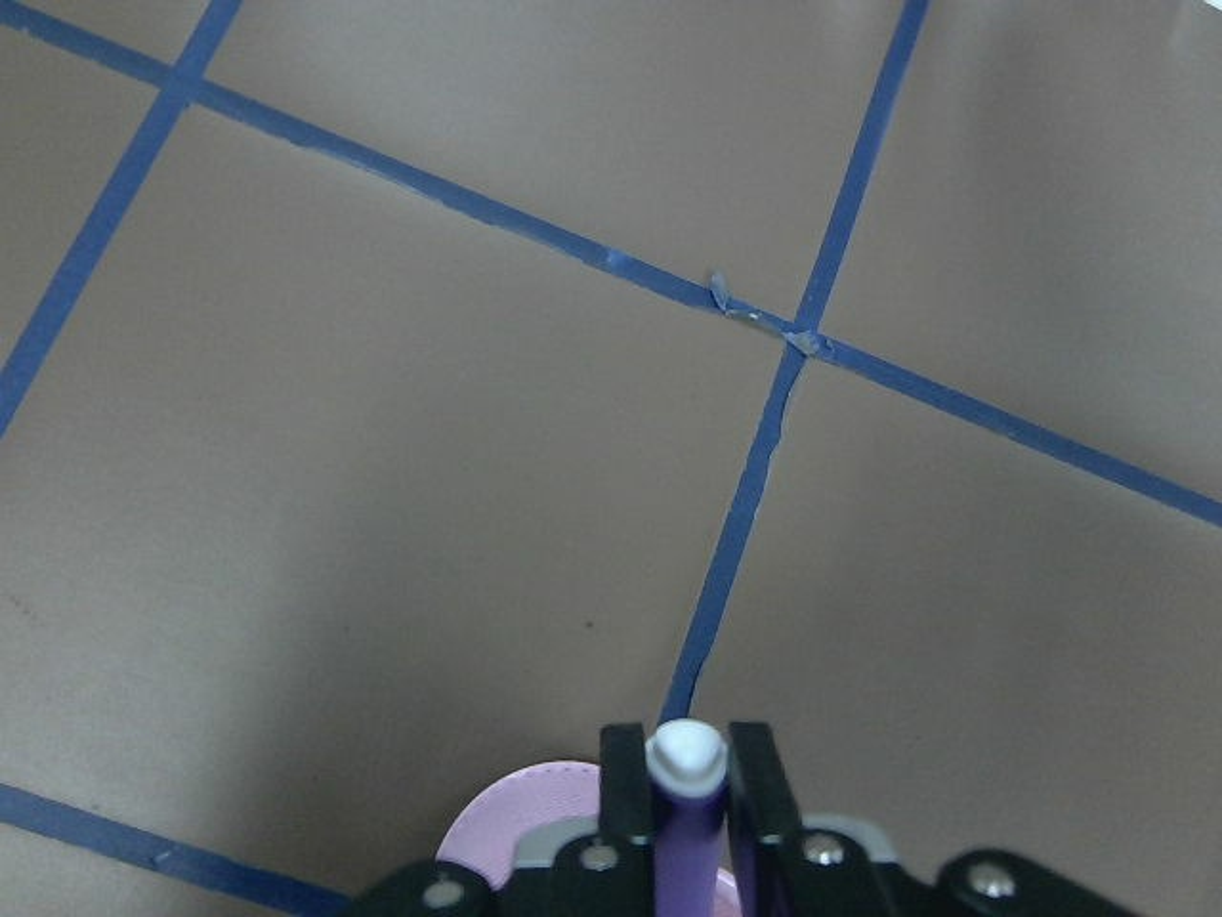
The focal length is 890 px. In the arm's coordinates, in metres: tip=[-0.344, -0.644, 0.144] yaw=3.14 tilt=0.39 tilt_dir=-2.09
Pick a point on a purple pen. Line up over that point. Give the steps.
Purple pen: at (686, 841)
Where the gripper would land: (684, 779)
Offset right in the image ≈ -0.002 m
Offset up in the image ≈ -0.009 m
Image right, in the arm's axes = (cos(yaw), sin(yaw)) = (cos(3.14), sin(3.14)) = (-1.000, 0.002)
Image up, in the arm's axes = (-sin(yaw), cos(yaw)) = (-0.002, -1.000)
Move = offset right * image right + offset up * image up = -0.002 * (-1.000, 0.002) + (-0.009) * (-0.002, -1.000) = (0.002, 0.009) m
Target = tip + move = (-0.344, -0.644) + (0.002, 0.009) = (-0.342, -0.635) m
Length of the move = sqrt(0.002^2 + 0.009^2) = 0.009 m
Lined up already (within 0.02 m)? 0.009 < 0.02, so yes
